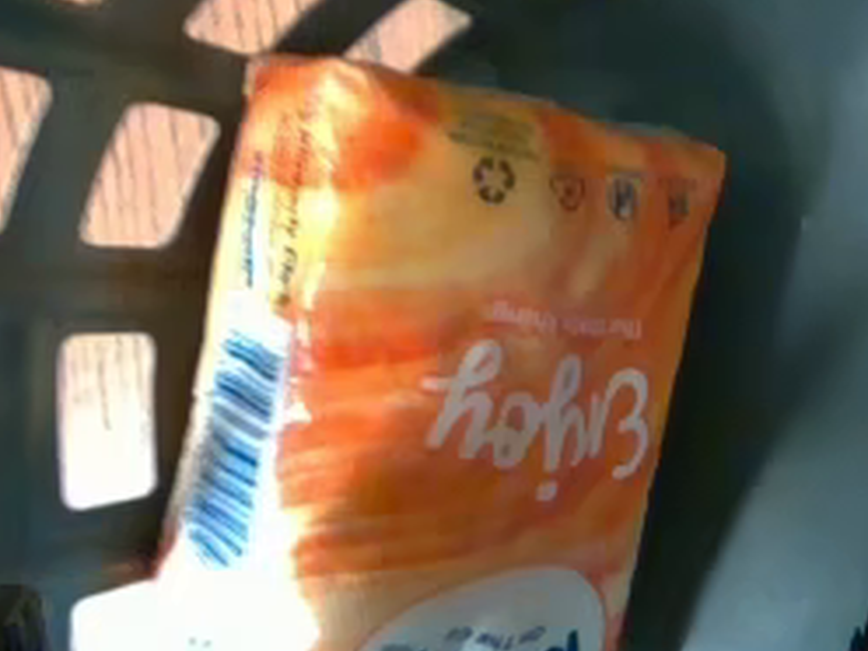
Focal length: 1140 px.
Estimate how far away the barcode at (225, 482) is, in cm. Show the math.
Physical span ≈ 2.4 cm
Edge pixels: (209, 561), (256, 342)
Span in pixels = √((256 - 209)² + (561 - 342)²) = 224 px
Distance = focal length · physical span / span in pixels = 1140 · 2.4 / 224 = 12.2 cm
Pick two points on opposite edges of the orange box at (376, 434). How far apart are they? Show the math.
Physical span ≈ 5.3 cm
Edge pixels: (199, 395), (646, 495)
Span in pixels = √((646 - 199)² + (495 - 395)²) = 458 px
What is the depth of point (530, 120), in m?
0.121
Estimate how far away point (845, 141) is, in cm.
13.4
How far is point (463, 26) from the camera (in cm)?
14.5
